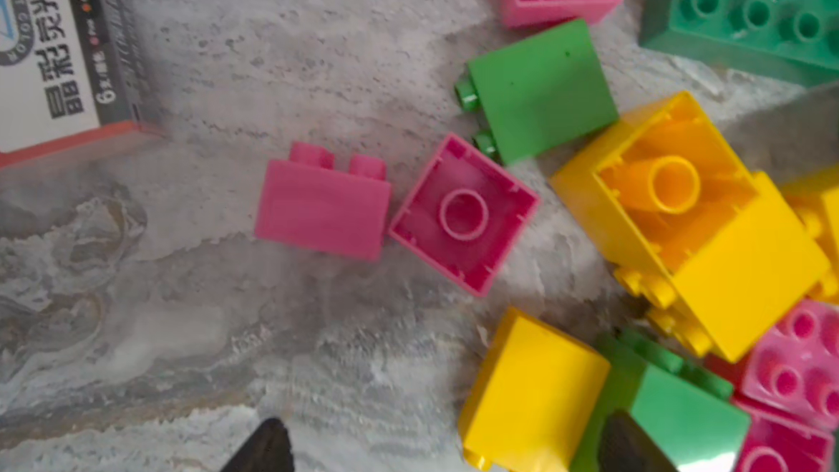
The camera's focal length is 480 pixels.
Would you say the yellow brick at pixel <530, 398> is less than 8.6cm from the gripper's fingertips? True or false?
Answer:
true
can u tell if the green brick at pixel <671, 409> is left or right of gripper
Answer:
Hmm, right.
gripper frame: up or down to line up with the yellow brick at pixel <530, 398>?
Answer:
The gripper should go down.
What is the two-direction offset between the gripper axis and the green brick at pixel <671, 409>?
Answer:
It's 6.2cm right and 2.3cm down in the gripper's frame.
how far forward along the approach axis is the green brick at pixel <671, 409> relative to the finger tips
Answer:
It's 2.5cm.
